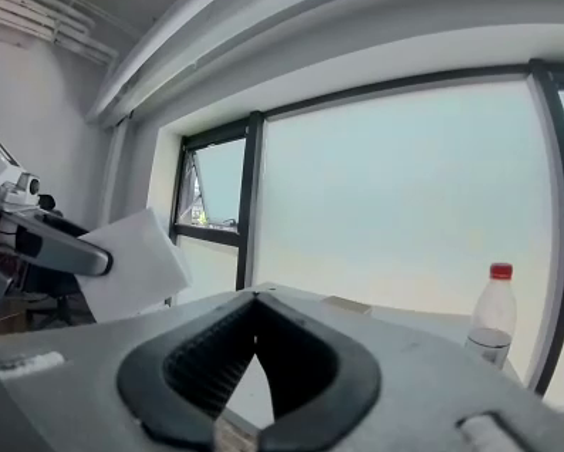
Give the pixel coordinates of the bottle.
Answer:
(493, 317)

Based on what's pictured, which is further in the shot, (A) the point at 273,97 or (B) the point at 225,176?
(B) the point at 225,176

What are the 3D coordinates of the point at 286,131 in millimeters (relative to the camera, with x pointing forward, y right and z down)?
(1327, 37, -620)

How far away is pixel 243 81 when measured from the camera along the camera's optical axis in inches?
41.70

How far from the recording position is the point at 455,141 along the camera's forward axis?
2.804 feet

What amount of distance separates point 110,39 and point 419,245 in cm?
345.3

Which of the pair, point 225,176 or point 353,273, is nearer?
point 353,273

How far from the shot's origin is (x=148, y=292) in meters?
0.188

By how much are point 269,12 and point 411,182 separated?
3.496 ft

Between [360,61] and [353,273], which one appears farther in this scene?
[353,273]

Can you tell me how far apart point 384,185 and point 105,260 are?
113.6 cm

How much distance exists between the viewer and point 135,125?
6.153 ft

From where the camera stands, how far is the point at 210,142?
1599mm

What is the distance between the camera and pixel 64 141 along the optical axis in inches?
59.88

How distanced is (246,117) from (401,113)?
3.369 feet

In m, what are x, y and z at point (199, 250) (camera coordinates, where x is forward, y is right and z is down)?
(1.693, -0.663, 0.218)

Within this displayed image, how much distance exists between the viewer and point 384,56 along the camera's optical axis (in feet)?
2.423

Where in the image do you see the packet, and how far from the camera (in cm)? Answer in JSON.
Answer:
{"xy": [135, 260], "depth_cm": 18.1}

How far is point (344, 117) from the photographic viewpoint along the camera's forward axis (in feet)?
3.716
